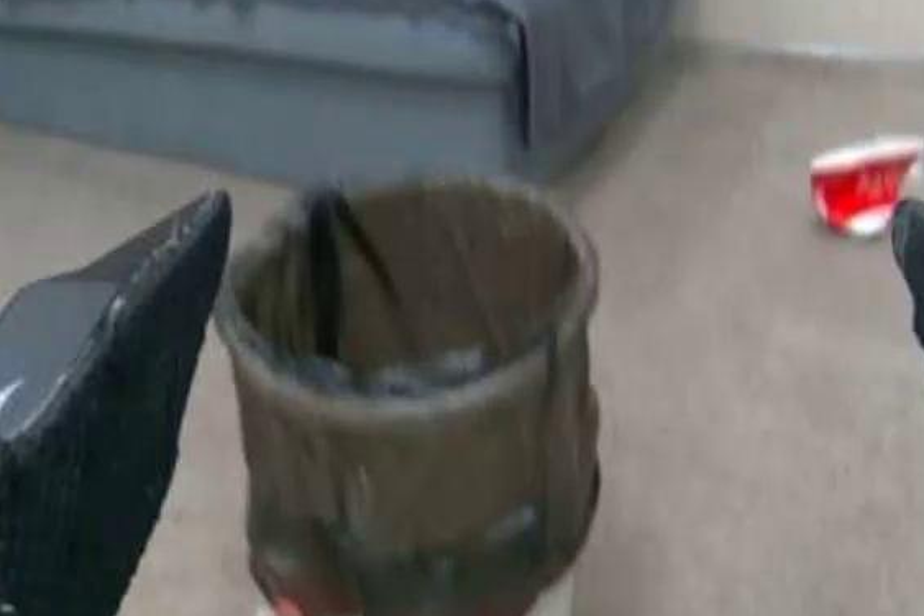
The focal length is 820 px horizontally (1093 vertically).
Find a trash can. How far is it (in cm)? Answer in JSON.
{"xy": [402, 326], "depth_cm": 67.3}
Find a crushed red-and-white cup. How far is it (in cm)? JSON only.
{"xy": [862, 178], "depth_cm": 105.3}
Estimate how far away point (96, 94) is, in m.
1.53
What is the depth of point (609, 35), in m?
1.23
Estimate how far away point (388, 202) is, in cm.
64.6
